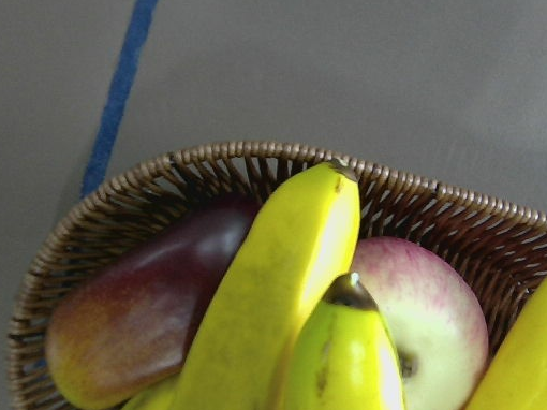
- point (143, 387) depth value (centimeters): 20.7
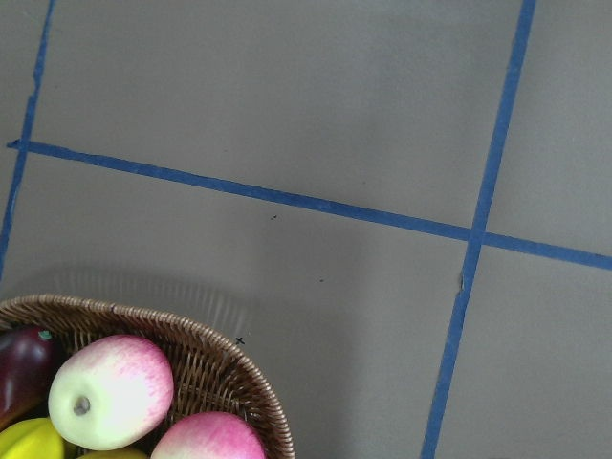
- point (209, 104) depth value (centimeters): 37.4
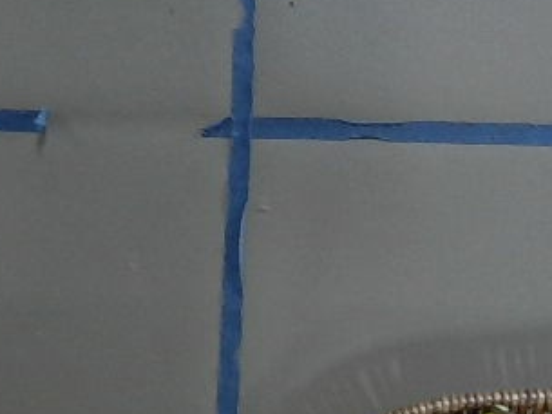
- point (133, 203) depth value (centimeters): 38.0
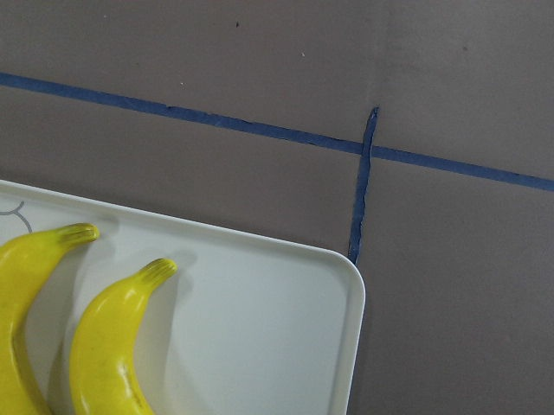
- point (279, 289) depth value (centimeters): 31.2
